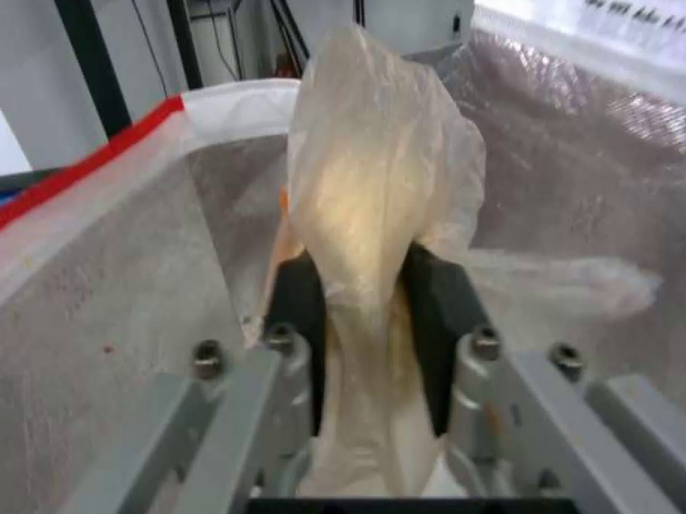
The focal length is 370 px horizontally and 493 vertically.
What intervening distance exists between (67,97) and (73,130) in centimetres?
5.0

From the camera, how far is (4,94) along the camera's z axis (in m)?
0.592

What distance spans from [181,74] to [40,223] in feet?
3.919

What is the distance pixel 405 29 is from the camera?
2.707 metres

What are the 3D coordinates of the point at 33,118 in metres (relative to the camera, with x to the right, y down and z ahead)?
(-0.558, -0.188, 0.644)

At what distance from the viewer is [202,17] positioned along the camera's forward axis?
1.496 metres

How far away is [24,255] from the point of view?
0.178m

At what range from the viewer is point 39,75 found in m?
0.660

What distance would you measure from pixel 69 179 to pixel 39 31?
693 mm

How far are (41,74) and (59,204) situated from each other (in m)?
0.673

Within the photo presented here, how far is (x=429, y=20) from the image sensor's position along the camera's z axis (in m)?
2.690

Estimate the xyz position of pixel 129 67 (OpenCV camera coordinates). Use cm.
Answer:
(-55.0, -36.6, 92.6)

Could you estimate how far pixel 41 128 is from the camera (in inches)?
25.99

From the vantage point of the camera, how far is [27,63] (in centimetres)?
63.4

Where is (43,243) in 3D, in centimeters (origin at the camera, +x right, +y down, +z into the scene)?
(-15.3, -0.5, 18.3)

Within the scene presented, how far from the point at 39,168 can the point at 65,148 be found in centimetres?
7.4

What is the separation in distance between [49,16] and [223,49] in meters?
0.986

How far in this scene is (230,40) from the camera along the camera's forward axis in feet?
5.416
